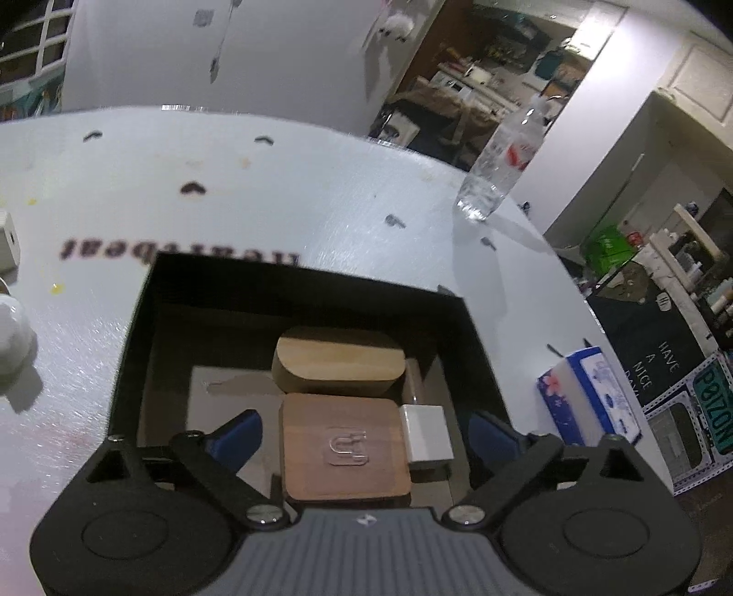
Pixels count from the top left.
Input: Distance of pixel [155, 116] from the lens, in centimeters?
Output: 36.1 centimeters
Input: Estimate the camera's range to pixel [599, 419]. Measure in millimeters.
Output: 251 millimeters
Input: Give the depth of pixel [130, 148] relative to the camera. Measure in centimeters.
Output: 30.0 centimeters
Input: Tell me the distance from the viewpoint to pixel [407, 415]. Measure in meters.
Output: 0.210 meters
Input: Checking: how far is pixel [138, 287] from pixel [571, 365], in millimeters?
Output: 371 millimeters
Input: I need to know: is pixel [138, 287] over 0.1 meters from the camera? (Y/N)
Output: Y
